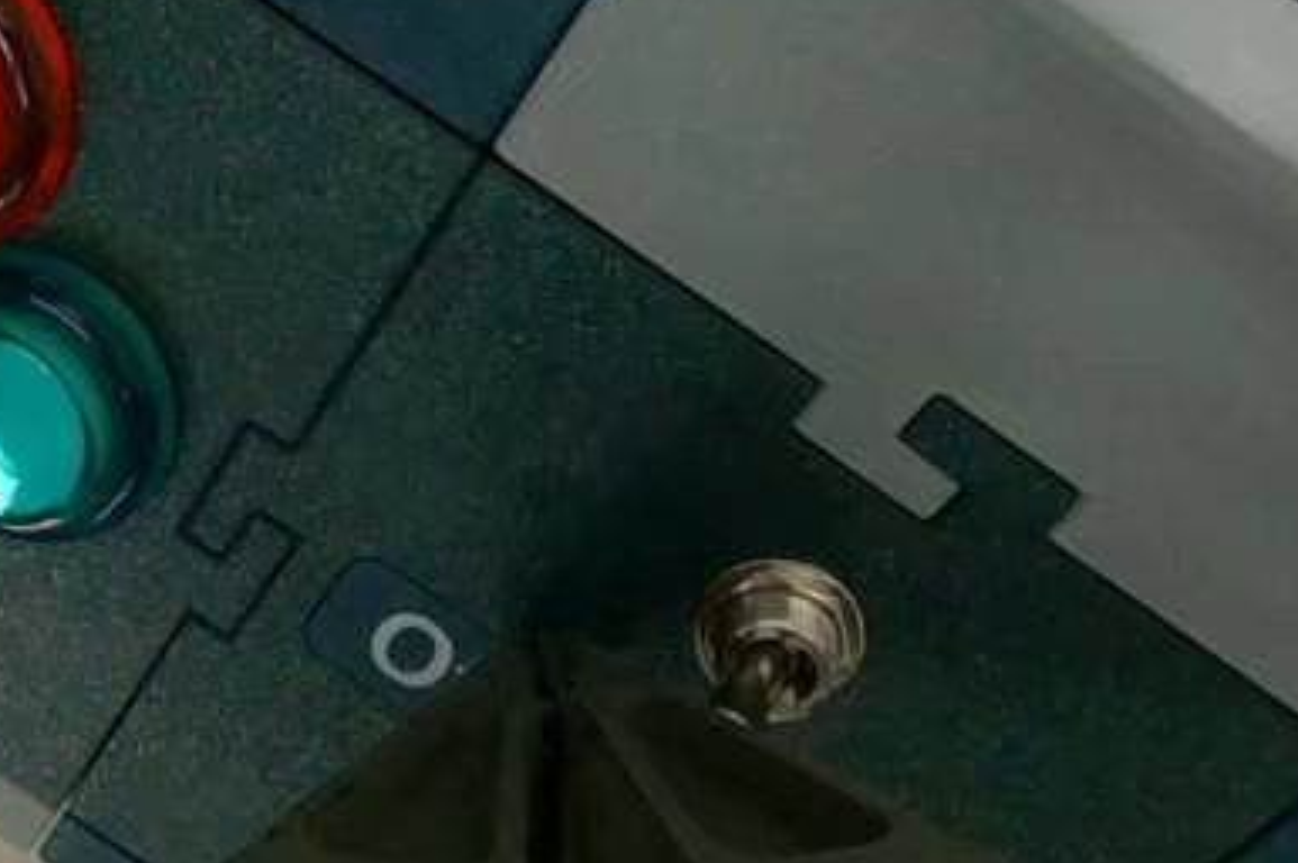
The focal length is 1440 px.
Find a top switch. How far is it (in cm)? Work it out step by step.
Pixel: (773, 635)
Edge pixels: (692, 642), (864, 642)
Size in pixels = 864 - 692 = 172 px
Actual size ≈ 1.7 cm
Depth = focal length · actual size / size in pixels = 1440 · 1.7 / 172 = 14.2 cm
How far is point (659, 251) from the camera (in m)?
0.13
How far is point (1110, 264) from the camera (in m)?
0.12
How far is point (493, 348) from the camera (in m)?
0.14
